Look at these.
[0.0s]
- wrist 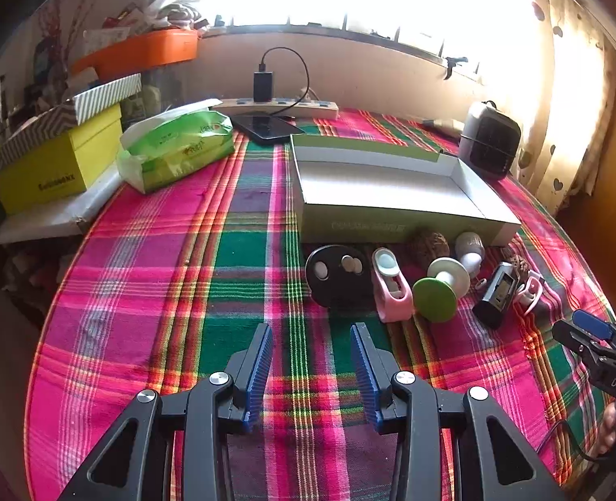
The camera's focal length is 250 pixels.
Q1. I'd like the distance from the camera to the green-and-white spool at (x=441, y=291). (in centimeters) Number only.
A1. 13.5

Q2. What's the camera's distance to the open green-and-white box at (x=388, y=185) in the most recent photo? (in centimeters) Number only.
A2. 26.9

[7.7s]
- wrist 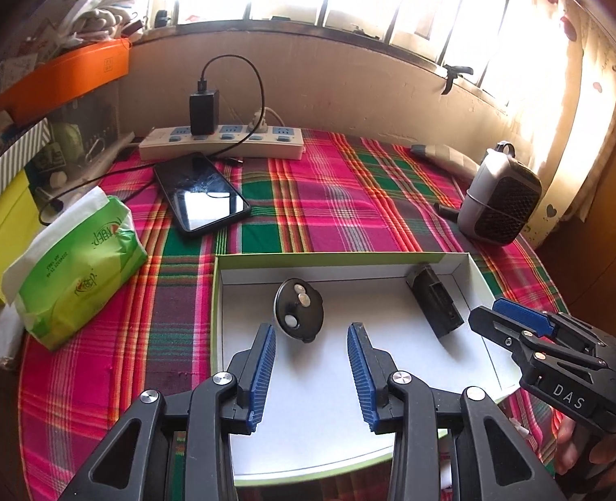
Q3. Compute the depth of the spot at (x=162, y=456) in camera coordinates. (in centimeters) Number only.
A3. 4.5

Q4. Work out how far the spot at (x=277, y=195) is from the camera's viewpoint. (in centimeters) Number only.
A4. 28.3

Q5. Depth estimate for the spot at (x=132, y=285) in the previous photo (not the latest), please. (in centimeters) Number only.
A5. 14.8

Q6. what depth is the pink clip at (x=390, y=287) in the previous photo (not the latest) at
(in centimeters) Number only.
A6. 14.7

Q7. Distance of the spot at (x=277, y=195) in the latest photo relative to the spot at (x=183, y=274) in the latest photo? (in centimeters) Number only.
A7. 14.2

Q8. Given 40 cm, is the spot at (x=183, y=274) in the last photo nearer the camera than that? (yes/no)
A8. yes

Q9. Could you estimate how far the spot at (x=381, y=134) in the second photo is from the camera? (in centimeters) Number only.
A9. 51.7

